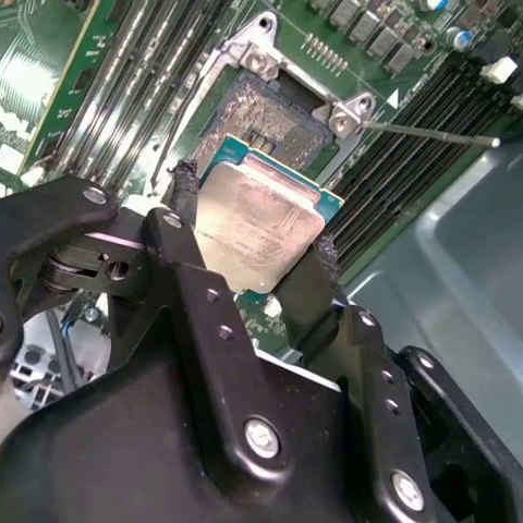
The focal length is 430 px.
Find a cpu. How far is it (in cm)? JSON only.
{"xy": [260, 222], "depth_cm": 14.2}
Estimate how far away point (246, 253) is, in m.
0.149
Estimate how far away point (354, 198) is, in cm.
21.5
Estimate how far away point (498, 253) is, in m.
0.176
